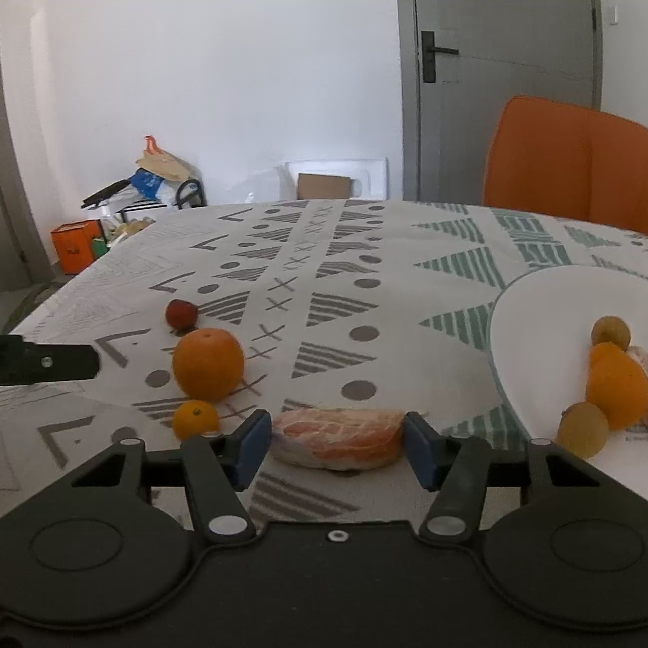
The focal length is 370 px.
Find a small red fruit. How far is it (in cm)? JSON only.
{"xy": [182, 314], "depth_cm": 24.2}
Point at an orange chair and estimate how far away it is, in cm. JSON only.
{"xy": [587, 170], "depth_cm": 54.6}
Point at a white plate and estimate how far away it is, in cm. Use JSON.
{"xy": [552, 299], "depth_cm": 20.5}
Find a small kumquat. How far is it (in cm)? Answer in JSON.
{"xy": [196, 419], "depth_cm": 16.6}
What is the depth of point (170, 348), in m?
0.232
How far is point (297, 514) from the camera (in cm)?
14.3
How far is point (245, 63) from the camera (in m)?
1.295
